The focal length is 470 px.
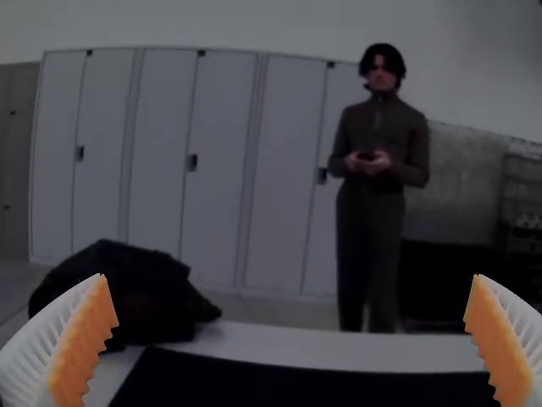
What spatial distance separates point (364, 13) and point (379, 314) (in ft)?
8.361

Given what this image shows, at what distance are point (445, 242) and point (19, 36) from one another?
4.525 metres

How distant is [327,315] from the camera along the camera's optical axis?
3.495m

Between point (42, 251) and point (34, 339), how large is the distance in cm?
423.3

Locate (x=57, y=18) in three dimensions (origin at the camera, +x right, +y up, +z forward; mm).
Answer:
(-2177, 1765, 3357)

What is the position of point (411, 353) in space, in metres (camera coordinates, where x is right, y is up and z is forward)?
(0.286, -0.350, 1.080)

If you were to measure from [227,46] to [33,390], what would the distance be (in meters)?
3.718

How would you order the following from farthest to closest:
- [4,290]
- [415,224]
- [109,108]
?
[415,224], [109,108], [4,290]

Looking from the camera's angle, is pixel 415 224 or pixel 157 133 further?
pixel 415 224

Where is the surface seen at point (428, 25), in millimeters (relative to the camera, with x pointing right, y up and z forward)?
(1188, 1654, 3704)

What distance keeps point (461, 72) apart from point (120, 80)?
2.949 m

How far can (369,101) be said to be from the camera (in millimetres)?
2275

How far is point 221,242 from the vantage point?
3.652 m

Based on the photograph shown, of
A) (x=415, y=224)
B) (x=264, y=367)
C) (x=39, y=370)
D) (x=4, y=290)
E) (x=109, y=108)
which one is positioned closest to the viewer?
(x=39, y=370)

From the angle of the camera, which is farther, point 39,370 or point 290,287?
point 290,287

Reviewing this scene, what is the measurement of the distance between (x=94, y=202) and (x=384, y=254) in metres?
2.542

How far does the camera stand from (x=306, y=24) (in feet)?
11.536

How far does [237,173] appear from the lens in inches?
140.34

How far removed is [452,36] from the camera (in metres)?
3.726

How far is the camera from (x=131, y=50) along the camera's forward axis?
3.415m

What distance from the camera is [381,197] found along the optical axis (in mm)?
2191

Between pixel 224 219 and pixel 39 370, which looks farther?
pixel 224 219

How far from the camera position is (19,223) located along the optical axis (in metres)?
3.633
